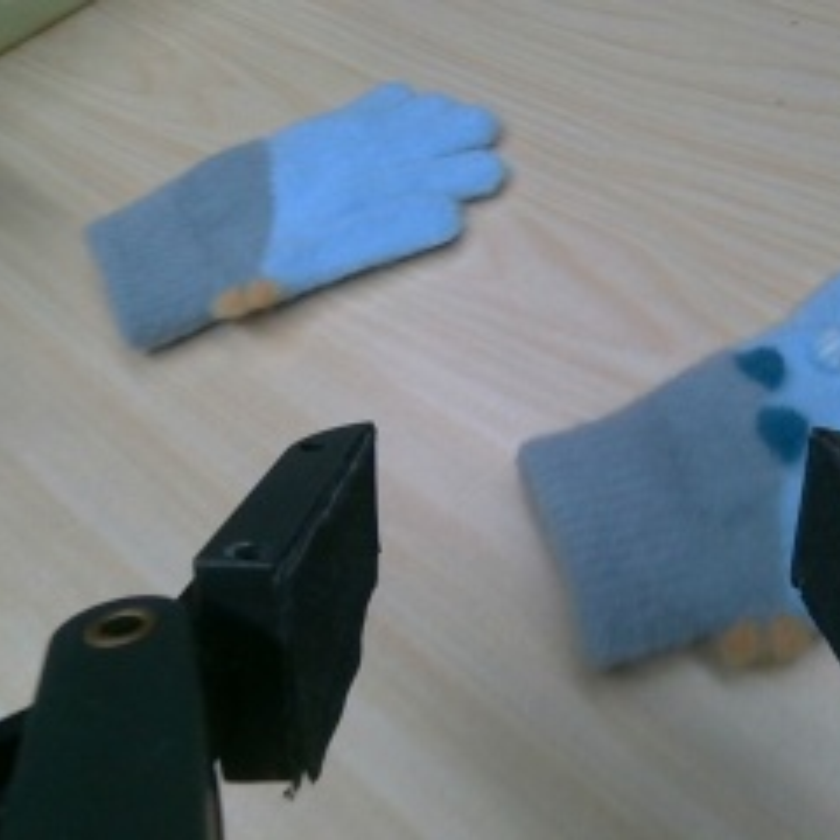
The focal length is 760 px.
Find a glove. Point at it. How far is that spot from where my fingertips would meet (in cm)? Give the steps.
Where the fingertips would meet: pixel (573, 464), depth ≈ 11.2 cm
Glove: pixel (337, 197), depth ≈ 24.2 cm
Ahead = object depth - fingertip depth = 24.2 - 11.2 = 13.0 cm
Right of the fingertips ≈ -6.5 cm
Down from the fingertips ≈ -7.7 cm
Straight-line distance = √(ahead² + right² + down²) = √(13.0² + (-6.5)² + (-7.7)²) = 16.4 cm
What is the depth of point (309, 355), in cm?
22.3
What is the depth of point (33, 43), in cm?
33.4
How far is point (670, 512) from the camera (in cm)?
16.8
